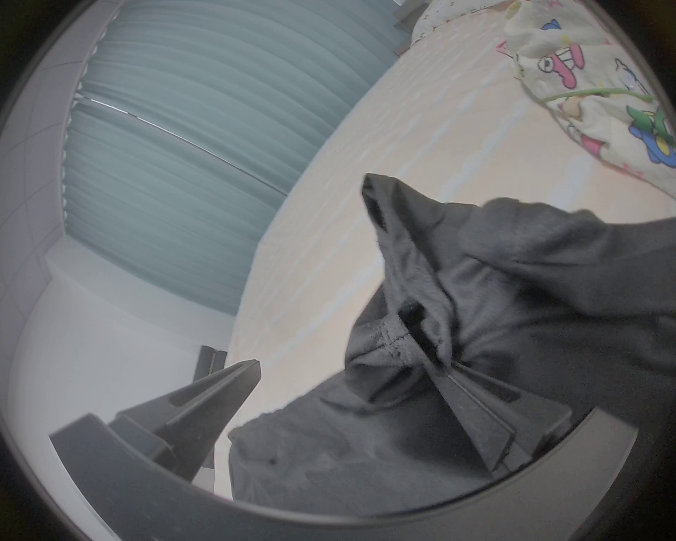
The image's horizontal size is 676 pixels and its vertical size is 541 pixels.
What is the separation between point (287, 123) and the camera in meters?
0.98

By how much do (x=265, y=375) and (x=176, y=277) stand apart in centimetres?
208.3

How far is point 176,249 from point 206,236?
0.39 metres

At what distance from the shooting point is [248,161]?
1088 mm

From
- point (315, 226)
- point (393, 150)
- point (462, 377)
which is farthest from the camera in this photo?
point (315, 226)

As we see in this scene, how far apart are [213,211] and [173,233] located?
1.649 feet

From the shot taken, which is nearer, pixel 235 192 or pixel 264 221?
pixel 235 192

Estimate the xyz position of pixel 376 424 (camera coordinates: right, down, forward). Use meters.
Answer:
(0.022, 0.087, 0.084)

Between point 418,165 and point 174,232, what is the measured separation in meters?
1.94

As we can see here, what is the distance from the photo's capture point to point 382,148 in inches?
9.91

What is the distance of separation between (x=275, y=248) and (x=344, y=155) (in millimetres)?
353

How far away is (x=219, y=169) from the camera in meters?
1.09

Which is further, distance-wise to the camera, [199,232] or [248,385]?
[199,232]

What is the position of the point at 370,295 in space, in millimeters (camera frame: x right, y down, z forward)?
(27, 20, 147)

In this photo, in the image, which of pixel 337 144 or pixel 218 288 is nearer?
pixel 337 144

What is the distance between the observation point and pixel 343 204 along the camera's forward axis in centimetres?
27.6

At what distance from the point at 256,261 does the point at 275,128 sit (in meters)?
0.91

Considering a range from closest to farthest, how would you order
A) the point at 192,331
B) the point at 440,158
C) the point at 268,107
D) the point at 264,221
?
the point at 440,158 < the point at 268,107 < the point at 264,221 < the point at 192,331

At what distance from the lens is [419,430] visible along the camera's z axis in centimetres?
6.7

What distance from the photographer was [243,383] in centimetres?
7.0

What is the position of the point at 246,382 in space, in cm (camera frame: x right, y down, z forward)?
(-4.3, 5.3, 7.3)

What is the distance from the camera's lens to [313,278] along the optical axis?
0.828 feet

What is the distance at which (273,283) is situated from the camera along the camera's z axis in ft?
1.36
